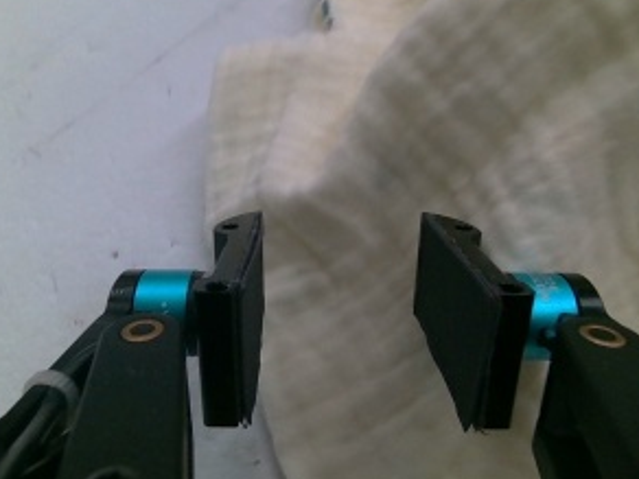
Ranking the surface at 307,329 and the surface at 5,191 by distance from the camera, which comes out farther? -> Probably the surface at 5,191.
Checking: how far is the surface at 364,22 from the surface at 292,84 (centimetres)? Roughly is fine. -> Somewhere around 4 cm.
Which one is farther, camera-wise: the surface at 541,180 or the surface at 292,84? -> It would be the surface at 292,84.
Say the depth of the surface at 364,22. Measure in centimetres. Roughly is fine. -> Roughly 17 cm from the viewpoint.
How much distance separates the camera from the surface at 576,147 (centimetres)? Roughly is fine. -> About 12 cm from the camera.
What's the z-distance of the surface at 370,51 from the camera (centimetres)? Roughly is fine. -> Somewhere near 16 cm.
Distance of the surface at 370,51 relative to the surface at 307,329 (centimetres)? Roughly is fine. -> I get 11 cm.
